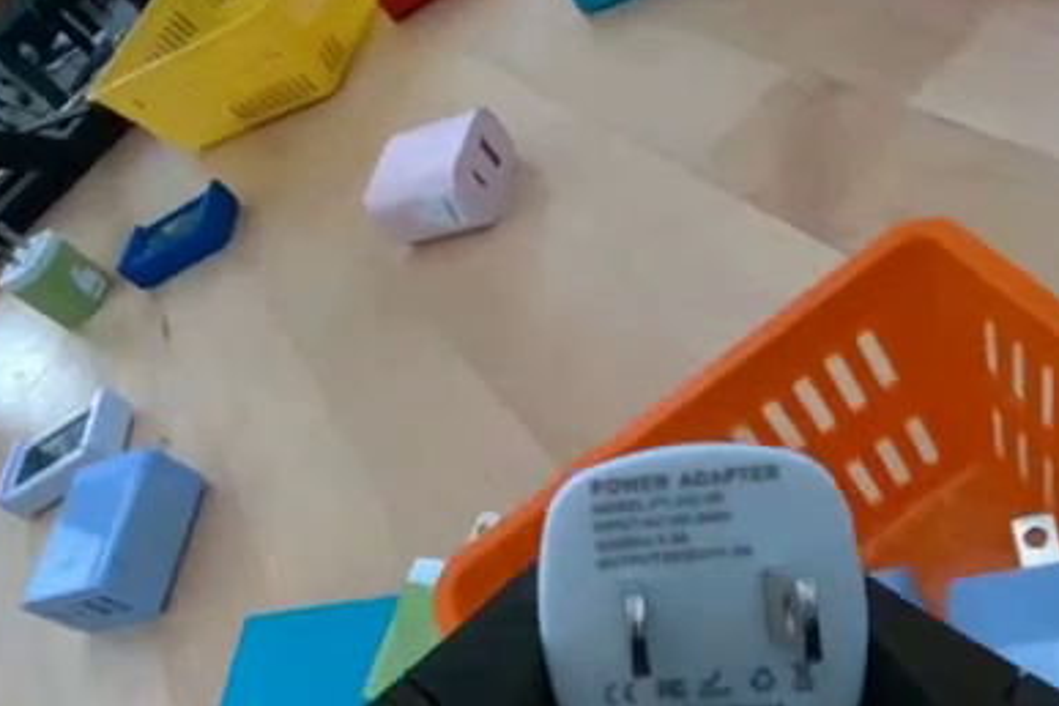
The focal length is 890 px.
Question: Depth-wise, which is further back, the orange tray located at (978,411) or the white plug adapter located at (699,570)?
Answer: The orange tray is farther.

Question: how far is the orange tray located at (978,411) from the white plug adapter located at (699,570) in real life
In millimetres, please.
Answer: It's about 109 millimetres.

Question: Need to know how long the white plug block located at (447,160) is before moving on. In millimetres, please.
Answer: Best guess, 59 millimetres.

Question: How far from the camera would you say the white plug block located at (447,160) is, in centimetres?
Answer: It's about 31.2 centimetres away.

